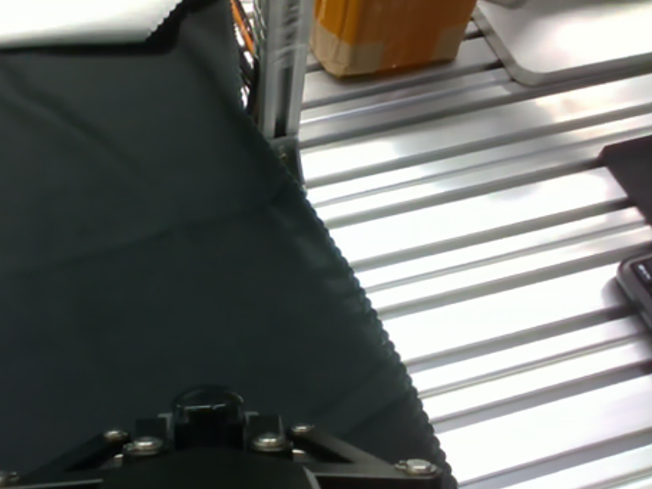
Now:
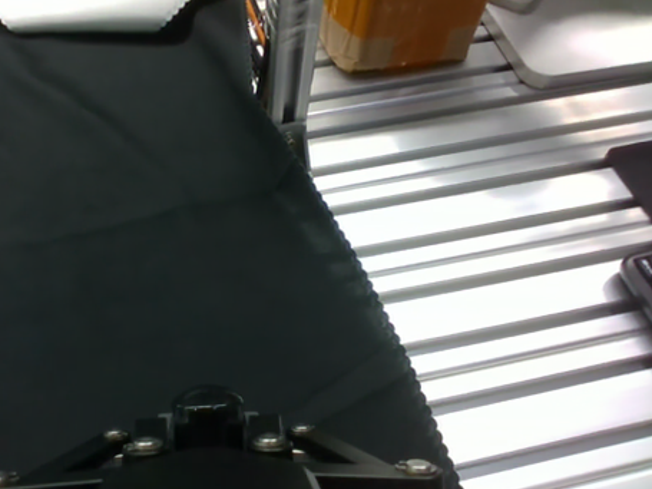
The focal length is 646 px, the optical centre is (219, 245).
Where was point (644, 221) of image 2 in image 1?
[639, 221]
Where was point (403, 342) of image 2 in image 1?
[404, 359]
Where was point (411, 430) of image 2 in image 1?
[416, 449]
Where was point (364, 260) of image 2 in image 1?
[362, 275]
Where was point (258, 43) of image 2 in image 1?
[246, 50]
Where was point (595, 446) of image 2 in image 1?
[597, 457]
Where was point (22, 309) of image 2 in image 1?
[20, 341]
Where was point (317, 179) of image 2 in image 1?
[312, 192]
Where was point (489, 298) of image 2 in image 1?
[488, 309]
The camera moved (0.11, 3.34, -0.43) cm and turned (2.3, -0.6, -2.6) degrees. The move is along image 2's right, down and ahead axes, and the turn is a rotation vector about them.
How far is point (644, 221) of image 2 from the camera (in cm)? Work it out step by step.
In image 1: (639, 221)
Lens distortion: small
Without the rotation = (639, 221) rotated by (-2.3, 0.6, 2.6) degrees = (649, 266)
Shift in y = 266 - 221 = 45 px
Pixels from centre = 266 - 245 = 21 px
Depth = (focal length * move down - pixels from centre * move ahead) / shift = (646 * 3.34 - 21 * (-0.43)) / 45 = (2157.64 - (-9.03)) / 45 = 2166.67 / 45 = 48.1 cm
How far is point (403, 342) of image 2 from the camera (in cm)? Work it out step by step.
In image 1: (404, 359)
Lens distortion: small
Without the rotation = (404, 359) rotated by (-2.3, 0.6, 2.6) degrees = (407, 395)
Shift in y = 395 - 342 = 53 px
Pixels from centre = 395 - 245 = 150 px
Depth = (focal length * move down - pixels from centre * move ahead) / shift = (646 * 3.34 - 150 * (-0.43)) / 53 = (2157.64 - (-64.5)) / 53 = 2222.14 / 53 = 41.9 cm
